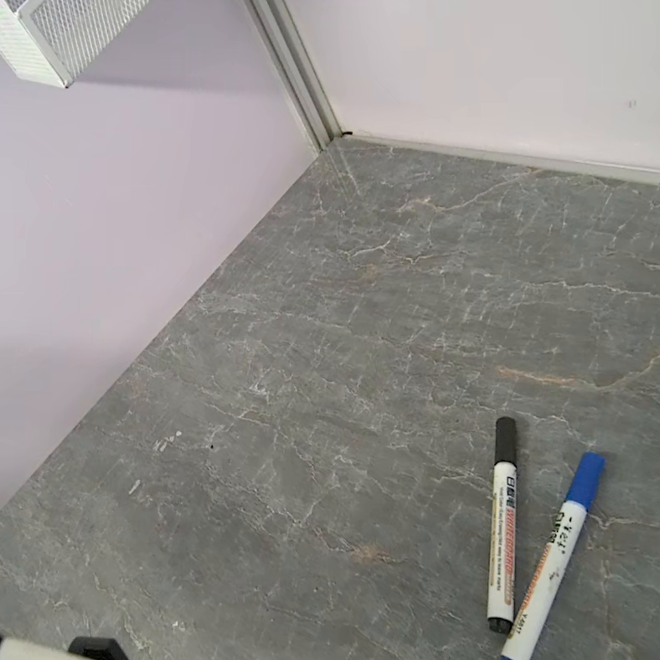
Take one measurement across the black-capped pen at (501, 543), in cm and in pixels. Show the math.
True size ≈ 13.9 cm
Edges: (499, 632), (506, 416)
Apparent size = √((506 - 499)² + (632 - 416)²) = 216 px
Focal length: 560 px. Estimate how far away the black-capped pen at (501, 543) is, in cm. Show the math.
Depth = focal length · true size / apparent size = 560 · 13.9 / 216 = 36.0 cm
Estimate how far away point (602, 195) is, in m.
0.47
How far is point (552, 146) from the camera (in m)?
0.53
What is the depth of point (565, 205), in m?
0.49
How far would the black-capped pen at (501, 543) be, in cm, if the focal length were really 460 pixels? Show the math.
Depth = focal length · true size / apparent size = 460 · 13.9 / 216 = 29.6 cm
